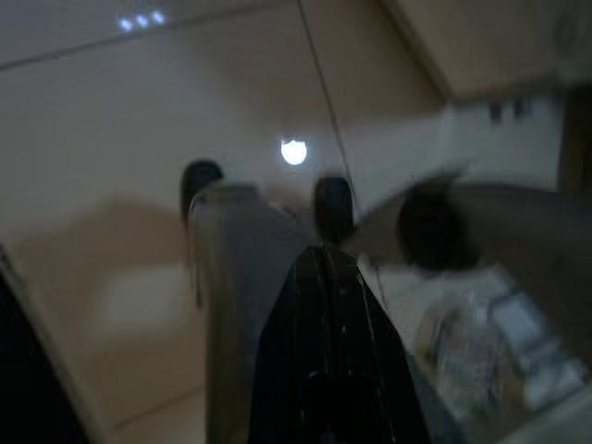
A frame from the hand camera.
[request] Looking at this photo, is the surface at (325, 196) farther from the camera than the surface at (584, 383)?
(a) No
(b) Yes
[reply] (a) No
[request] How far is the surface at (455, 305) from where the picture was taken?
(a) 749 millimetres
(b) 1063 millimetres
(c) 371 millimetres
(d) 527 millimetres
[reply] (a) 749 millimetres
[request] how far away is the surface at (476, 329) from the camera in this shot
(a) 197 millimetres
(b) 379 millimetres
(c) 730 millimetres
[reply] (c) 730 millimetres
[request] I want to know how far the surface at (584, 383) is from the surface at (559, 383).
(a) 79 millimetres
(b) 130 millimetres
[reply] (a) 79 millimetres
[request] For the surface at (300, 32) and the surface at (559, 383), which is farther from the camera?
(a) the surface at (300, 32)
(b) the surface at (559, 383)
[reply] (b) the surface at (559, 383)
